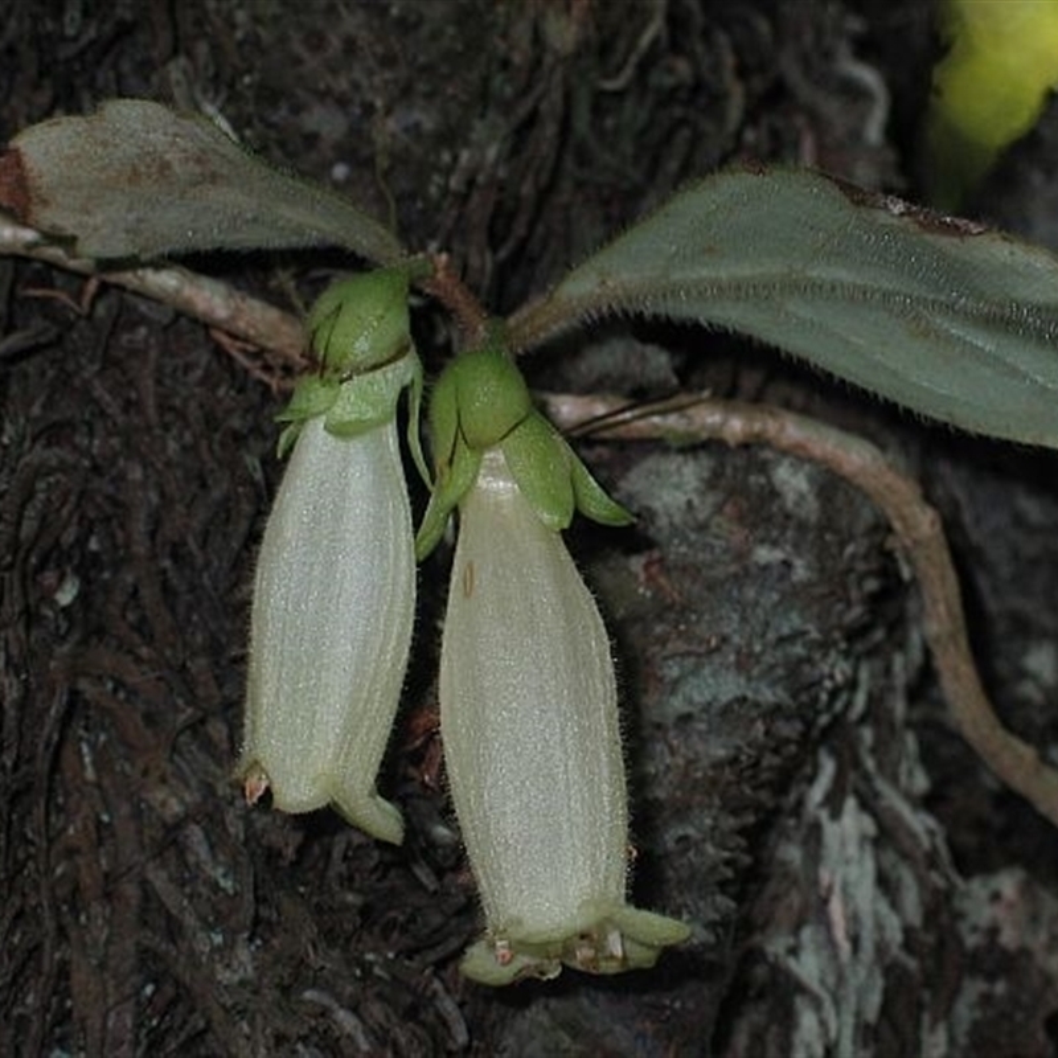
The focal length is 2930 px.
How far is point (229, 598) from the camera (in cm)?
18.3
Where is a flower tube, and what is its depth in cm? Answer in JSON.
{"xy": [530, 708], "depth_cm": 16.3}
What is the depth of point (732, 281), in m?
0.173
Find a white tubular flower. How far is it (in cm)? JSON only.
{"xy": [336, 570], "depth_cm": 16.6}
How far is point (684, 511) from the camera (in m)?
0.195
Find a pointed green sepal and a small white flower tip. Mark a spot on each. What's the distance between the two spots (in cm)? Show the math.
Pointed green sepal: pixel (415, 423), depth ≈ 17.0 cm
Small white flower tip: pixel (575, 950), depth ≈ 16.2 cm
Gap across the image ≈ 3.1 cm
Depth gap = 17.0 - 16.2 = 0.8 cm
Distance = √(gap across the image² + depth gap²) = √(3.1² + 0.8²) = 3.2 cm
